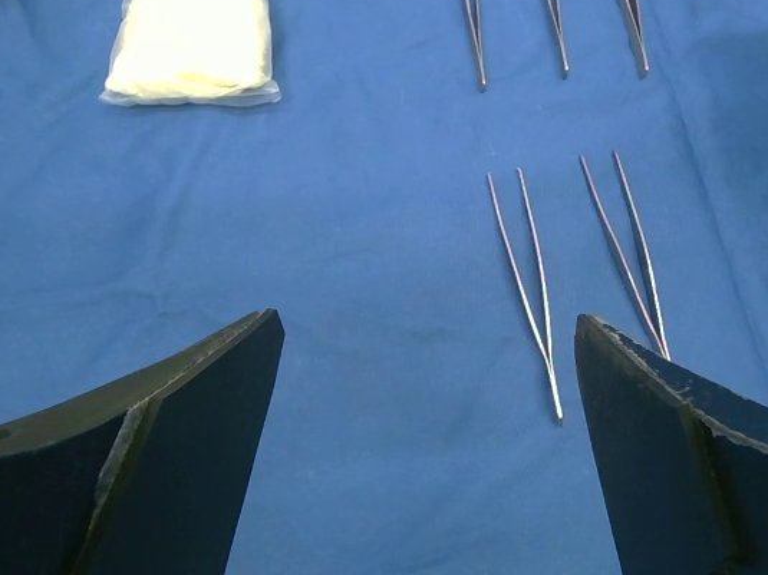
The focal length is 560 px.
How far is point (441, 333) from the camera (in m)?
0.276
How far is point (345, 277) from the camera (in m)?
0.282
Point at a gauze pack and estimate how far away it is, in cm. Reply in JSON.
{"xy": [194, 40], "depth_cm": 29.4}
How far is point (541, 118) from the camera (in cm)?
32.0
